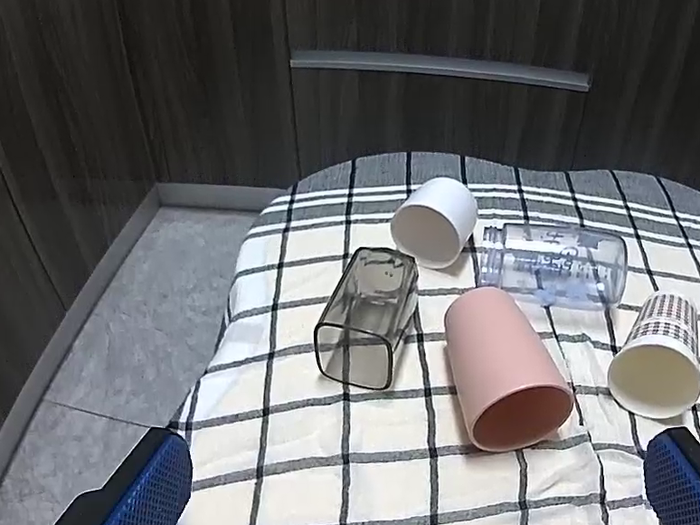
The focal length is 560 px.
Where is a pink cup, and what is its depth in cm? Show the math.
Pixel: (481, 337)
Opposite edges: (453, 302), (537, 441)
Size in pixels = √((537 - 453)² + (441 - 302)²) = 162 px
True size ≈ 11.9 cm
Depth = focal length × true size / size in pixels = 560 × 11.9 / 162 = 41.1 cm
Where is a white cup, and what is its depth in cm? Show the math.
Pixel: (431, 226)
Opposite edges: (408, 197), (465, 243)
Size in pixels = √((465 - 408)² + (243 - 197)²) = 73 px
True size ≈ 6.4 cm
Depth = focal length × true size / size in pixels = 560 × 6.4 / 73 = 49.1 cm
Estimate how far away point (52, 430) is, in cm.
86.6
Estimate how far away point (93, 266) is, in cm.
104.9
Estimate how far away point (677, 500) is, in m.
0.09
